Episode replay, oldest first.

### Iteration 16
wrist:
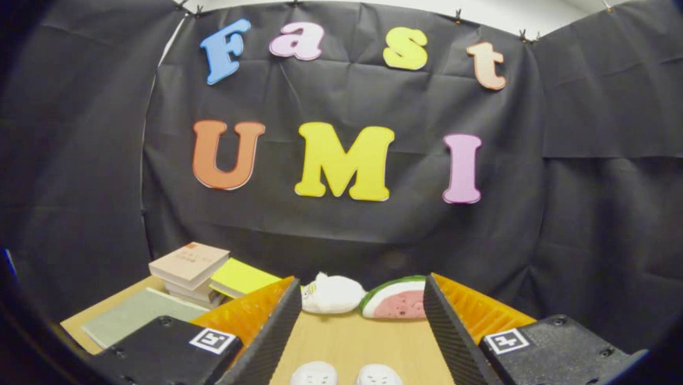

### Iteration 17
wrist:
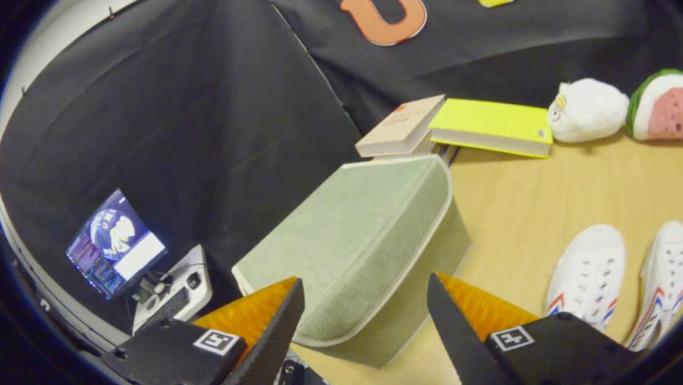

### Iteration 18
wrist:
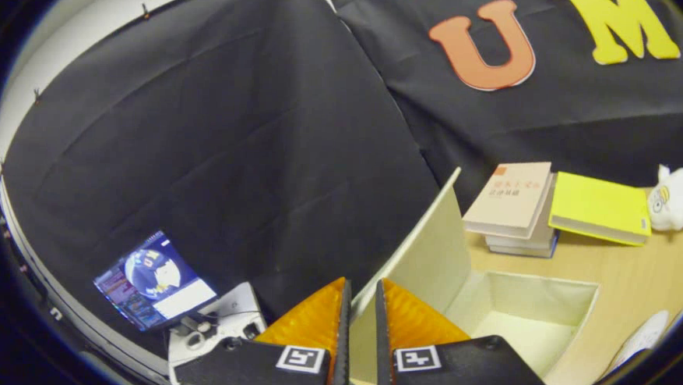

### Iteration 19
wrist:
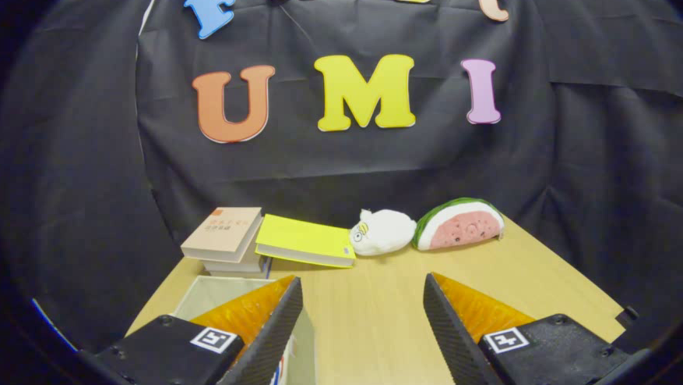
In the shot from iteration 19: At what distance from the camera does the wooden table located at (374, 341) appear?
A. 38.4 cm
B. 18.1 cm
A
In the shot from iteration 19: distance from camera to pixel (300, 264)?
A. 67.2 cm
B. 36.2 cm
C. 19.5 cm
A
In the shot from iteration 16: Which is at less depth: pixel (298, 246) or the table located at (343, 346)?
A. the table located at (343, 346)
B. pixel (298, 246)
A
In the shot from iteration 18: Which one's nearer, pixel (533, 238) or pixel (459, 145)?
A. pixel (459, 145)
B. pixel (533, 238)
B
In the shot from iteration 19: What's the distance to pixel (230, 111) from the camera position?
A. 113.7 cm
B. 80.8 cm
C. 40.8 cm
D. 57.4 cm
B
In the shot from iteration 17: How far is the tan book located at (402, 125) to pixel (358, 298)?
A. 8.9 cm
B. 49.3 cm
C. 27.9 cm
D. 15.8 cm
B
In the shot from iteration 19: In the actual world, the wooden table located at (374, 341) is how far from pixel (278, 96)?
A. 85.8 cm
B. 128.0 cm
A
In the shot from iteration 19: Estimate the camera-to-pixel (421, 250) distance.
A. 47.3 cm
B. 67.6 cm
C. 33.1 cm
B
